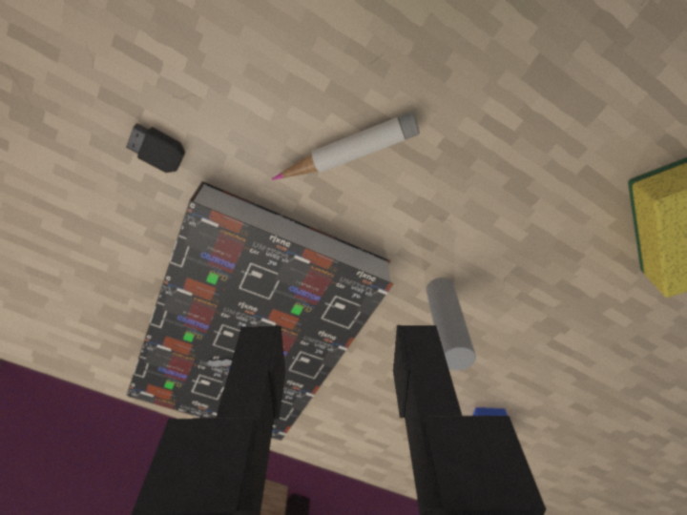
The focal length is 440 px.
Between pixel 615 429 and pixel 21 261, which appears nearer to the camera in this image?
pixel 21 261

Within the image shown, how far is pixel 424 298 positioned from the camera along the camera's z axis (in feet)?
1.331

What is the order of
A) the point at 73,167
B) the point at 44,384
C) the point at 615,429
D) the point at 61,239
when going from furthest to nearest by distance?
the point at 44,384 → the point at 615,429 → the point at 61,239 → the point at 73,167

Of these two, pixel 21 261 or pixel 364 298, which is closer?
pixel 364 298

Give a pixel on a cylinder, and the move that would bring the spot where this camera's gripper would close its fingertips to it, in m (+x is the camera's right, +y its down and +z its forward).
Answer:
[450,323], offset (0.086, 0.022, 0.198)

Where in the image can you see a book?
[253, 285]

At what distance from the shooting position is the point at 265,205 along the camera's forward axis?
0.352 metres

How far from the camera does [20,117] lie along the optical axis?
314mm

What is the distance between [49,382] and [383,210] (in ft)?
6.484

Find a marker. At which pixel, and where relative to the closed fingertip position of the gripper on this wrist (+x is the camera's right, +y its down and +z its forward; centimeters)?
(355,146), offset (1.0, -10.8, 16.2)

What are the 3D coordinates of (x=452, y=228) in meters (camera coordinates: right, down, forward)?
(0.091, -0.024, 0.362)

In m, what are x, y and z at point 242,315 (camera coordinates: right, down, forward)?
(-0.087, 0.050, 0.376)

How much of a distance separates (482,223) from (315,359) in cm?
19.2

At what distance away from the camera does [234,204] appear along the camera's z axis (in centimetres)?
33.9

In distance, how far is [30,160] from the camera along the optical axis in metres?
0.333

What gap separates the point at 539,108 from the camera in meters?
0.305

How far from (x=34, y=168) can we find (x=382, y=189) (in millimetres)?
269

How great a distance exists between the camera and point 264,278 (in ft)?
1.155

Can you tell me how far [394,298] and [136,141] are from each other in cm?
24.8

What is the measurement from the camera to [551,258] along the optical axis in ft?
1.240

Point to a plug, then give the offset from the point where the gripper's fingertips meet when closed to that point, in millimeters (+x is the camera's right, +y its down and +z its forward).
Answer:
(156, 148), offset (-134, -109, 170)
